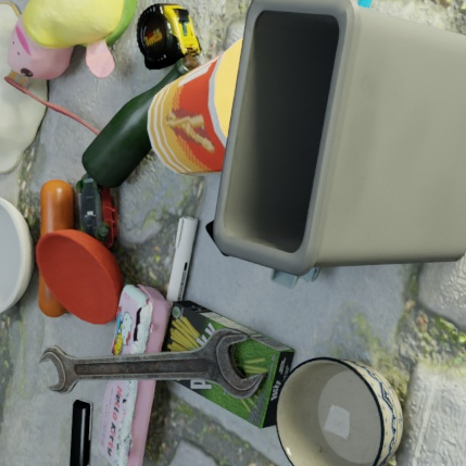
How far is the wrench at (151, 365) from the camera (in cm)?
102.2
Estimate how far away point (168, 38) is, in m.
1.028
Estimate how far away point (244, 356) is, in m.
1.000
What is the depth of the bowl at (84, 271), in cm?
112.2
